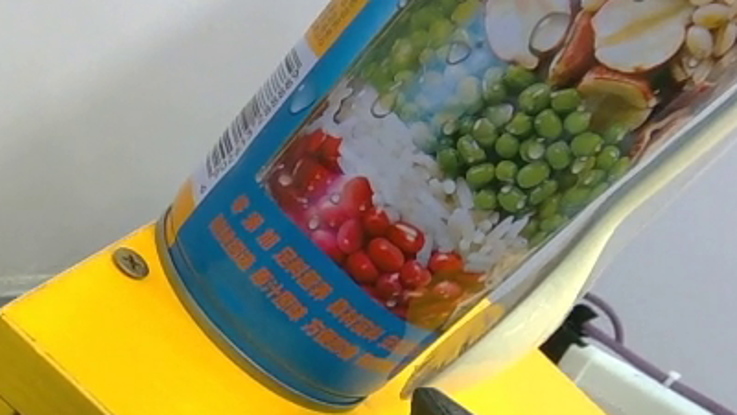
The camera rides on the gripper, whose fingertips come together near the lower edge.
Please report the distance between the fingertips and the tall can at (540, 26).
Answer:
It's 8.7 centimeters.
